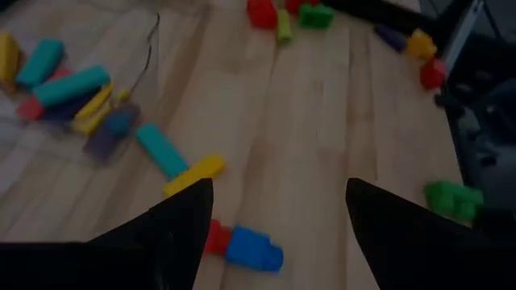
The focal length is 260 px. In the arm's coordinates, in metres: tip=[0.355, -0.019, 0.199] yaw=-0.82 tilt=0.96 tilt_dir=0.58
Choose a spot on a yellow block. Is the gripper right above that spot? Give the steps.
Yellow block: at (210, 165)
Going straight down, the gripper lands at: (225, 269)
Gap right in the image ≈ -0.028 m
Gap up in the image ≈ 0.107 m
Image right, in the arm's axes = (cos(yaw), sin(yaw)) = (cos(-0.82), sin(-0.82)) = (0.682, -0.731)
Image up, in the arm's axes = (-sin(yaw), cos(yaw)) = (0.731, 0.682)
Move = gap right · image right + gap up · image up = -0.028 · (0.682, -0.731) + 0.107 · (0.731, 0.682) = (0.059, 0.093) m
Target = tip + move = (0.355, -0.019) + (0.059, 0.093) = (0.414, 0.074) m
Distance to move = √(0.059² + 0.093²) = 0.110 m
Lined up (within 0.02 m)? 0.110 ≥ 0.02, so no
